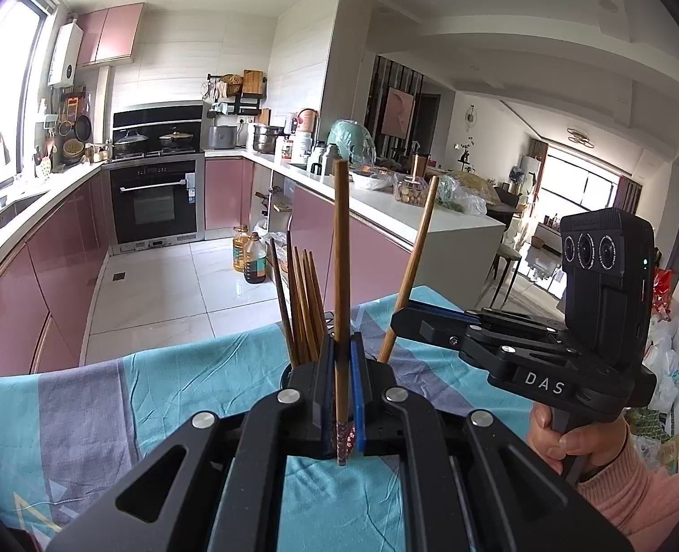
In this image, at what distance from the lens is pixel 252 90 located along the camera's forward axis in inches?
83.92

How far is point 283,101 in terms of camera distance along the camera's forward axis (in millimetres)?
1951

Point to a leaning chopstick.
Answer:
[411,267]

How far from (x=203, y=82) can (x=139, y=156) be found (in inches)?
38.13

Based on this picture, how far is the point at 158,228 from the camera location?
1904mm

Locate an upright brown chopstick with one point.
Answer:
(341, 273)

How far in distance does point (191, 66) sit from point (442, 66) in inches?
122.63

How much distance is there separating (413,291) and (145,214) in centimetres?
215.0

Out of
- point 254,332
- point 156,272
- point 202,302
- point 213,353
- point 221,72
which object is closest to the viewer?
point 213,353

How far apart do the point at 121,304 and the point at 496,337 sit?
73.87 inches

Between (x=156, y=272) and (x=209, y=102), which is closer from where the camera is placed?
(x=156, y=272)

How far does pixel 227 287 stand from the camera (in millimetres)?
1693

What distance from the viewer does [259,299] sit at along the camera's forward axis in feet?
5.402

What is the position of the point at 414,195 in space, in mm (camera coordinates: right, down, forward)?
(279, -299, 972)

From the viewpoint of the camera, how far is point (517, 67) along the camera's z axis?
1988mm

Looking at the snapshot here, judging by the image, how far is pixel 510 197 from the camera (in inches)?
88.48

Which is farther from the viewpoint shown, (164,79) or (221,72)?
(221,72)

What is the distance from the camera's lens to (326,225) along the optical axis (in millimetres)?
1116

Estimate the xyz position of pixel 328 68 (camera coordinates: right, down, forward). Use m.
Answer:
(-0.068, -1.310, 1.397)
